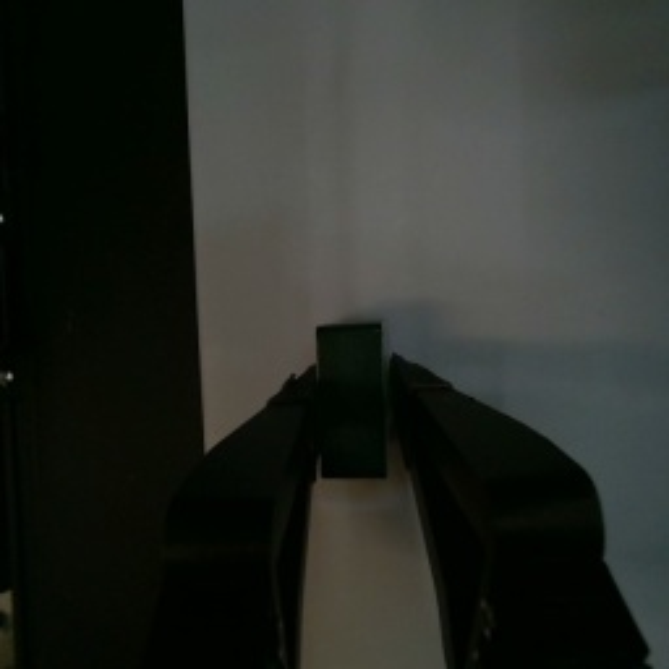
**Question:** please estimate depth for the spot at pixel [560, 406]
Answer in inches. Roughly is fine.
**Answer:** 6

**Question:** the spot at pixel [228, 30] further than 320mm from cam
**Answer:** no

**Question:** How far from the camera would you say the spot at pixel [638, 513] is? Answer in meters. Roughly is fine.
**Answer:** 0.14

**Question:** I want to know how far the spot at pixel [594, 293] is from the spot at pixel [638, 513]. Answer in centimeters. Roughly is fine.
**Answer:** 6

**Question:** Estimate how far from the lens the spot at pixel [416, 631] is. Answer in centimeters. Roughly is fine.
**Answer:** 16

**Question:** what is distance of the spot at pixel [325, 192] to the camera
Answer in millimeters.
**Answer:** 159

